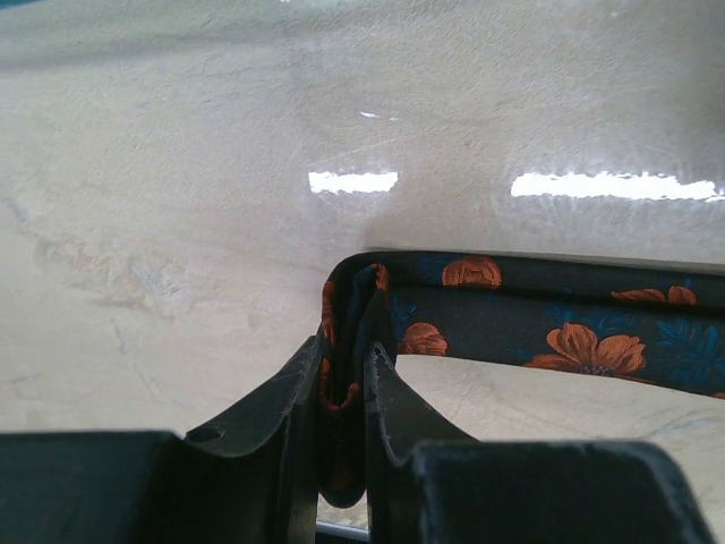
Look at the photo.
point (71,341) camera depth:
10.1 in
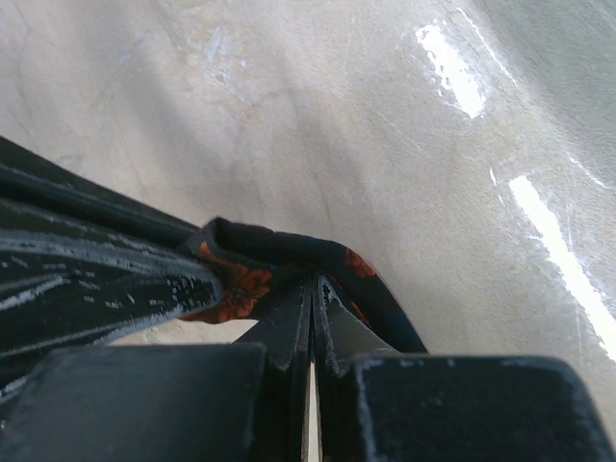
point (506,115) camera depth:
5.6 in
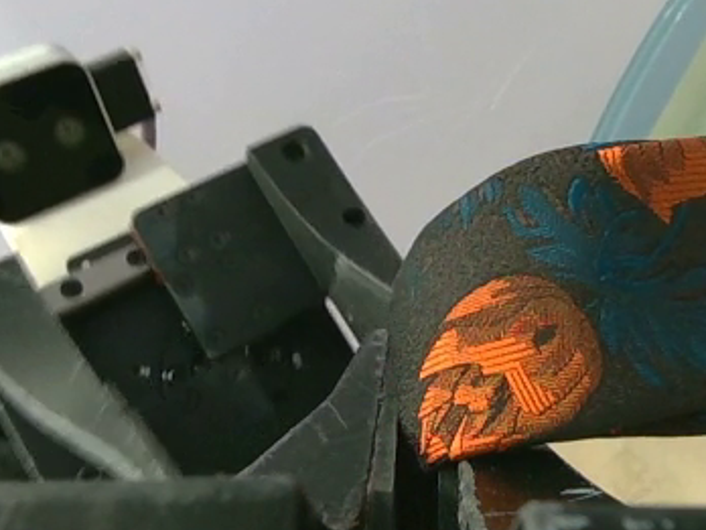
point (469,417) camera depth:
3.3 in
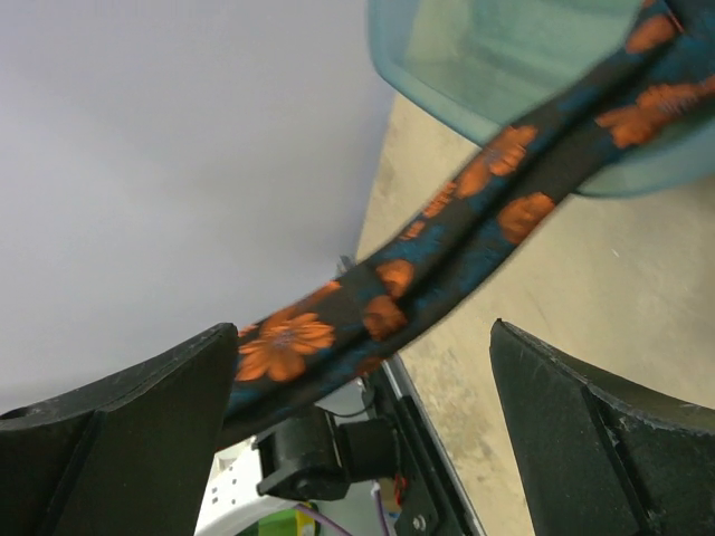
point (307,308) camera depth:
7.2 in
